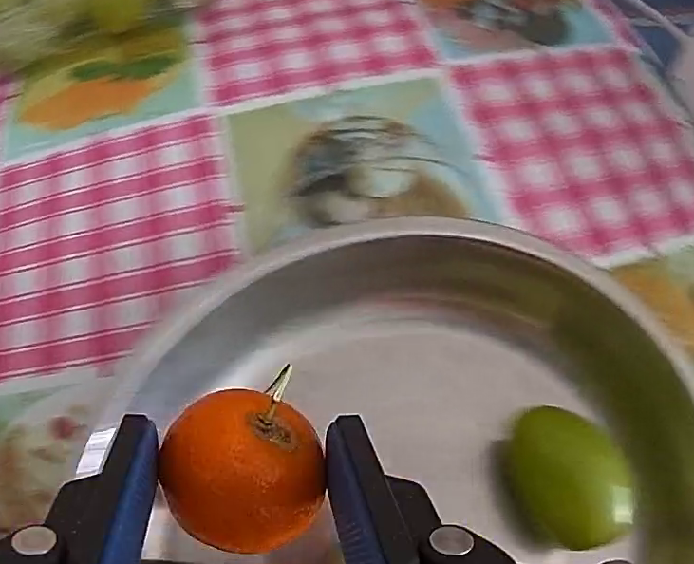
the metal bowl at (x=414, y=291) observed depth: 22.3 cm
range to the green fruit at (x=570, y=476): 17.1 cm
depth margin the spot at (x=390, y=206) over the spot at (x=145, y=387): 6.6 cm
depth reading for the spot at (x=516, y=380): 21.6 cm
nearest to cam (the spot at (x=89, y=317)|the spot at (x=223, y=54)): the spot at (x=89, y=317)
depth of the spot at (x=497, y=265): 21.3 cm
